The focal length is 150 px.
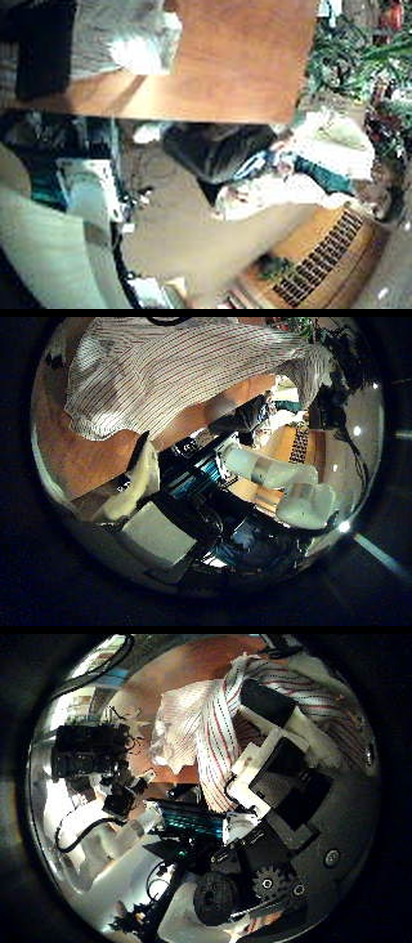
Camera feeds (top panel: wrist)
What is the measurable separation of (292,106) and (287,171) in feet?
1.43

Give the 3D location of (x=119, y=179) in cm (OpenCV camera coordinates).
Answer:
(-42.7, 13.7, 75.8)

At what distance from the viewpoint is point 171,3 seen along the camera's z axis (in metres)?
0.17

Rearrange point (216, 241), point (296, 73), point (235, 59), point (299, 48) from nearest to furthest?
point (235, 59) → point (299, 48) → point (296, 73) → point (216, 241)

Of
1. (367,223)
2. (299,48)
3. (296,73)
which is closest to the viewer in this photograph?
(299,48)

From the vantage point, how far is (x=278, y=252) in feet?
12.68

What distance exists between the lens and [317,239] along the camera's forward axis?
12.345 ft

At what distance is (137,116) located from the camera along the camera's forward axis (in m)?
0.26

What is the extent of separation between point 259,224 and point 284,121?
8.854ft

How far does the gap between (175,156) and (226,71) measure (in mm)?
577

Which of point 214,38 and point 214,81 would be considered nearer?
point 214,38

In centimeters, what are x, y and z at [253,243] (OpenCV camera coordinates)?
(85.3, 187.4, 300.1)

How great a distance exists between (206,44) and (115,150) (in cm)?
78.1

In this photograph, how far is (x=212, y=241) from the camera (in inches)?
86.17

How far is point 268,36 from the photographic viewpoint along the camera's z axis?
0.25 metres

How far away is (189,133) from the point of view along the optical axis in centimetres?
78.1

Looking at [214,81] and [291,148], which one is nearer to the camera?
[214,81]

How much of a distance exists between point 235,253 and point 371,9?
6.19 meters

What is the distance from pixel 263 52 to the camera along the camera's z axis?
10.72 inches

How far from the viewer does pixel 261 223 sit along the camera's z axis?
2.62 m

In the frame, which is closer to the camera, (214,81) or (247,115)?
(214,81)

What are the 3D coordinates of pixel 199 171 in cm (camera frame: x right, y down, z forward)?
(-2.7, 7.0, 68.1)

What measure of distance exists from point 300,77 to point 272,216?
289.9 centimetres
